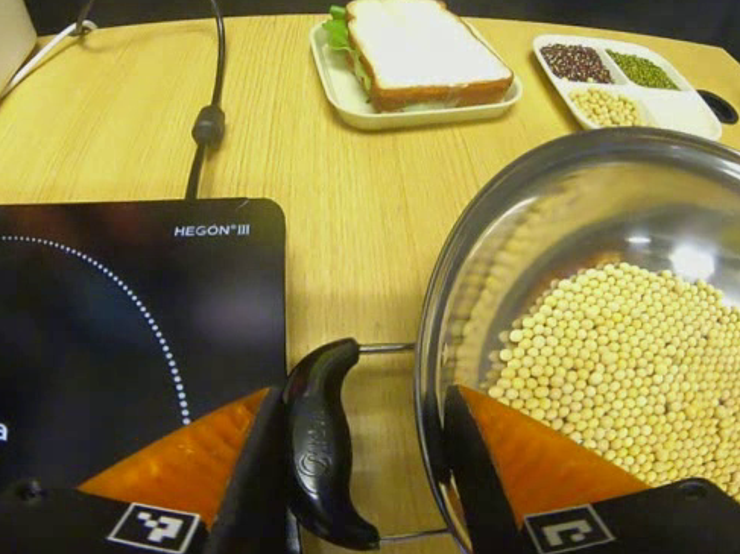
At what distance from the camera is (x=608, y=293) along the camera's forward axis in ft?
0.693

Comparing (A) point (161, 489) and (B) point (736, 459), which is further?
(B) point (736, 459)

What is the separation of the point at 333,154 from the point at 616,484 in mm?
247

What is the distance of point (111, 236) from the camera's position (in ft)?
0.602

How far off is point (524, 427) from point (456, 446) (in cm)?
1.9

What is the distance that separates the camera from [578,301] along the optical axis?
208 mm

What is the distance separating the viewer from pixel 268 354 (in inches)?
6.54

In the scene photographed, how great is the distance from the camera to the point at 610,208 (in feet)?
0.674

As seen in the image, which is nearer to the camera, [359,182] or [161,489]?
[161,489]

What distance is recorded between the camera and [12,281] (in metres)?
0.164

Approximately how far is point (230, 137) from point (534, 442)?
26.1cm

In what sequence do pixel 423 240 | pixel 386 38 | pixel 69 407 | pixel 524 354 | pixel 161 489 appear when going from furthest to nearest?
1. pixel 386 38
2. pixel 423 240
3. pixel 524 354
4. pixel 69 407
5. pixel 161 489

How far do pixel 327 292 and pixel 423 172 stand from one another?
4.11 inches

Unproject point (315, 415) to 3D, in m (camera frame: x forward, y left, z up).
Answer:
(0.130, 0.015, -0.044)

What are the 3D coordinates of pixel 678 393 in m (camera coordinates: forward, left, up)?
(0.184, -0.137, -0.067)

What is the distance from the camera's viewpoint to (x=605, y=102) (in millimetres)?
306

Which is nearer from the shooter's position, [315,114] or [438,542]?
[438,542]

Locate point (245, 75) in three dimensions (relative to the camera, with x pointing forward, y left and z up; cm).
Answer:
(32.6, 9.6, 16.9)

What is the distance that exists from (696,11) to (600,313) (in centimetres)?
61.5

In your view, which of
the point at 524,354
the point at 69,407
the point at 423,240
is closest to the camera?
the point at 69,407

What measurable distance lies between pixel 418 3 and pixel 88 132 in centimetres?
28.2

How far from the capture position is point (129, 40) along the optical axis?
0.358 m

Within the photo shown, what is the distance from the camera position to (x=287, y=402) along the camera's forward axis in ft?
0.448
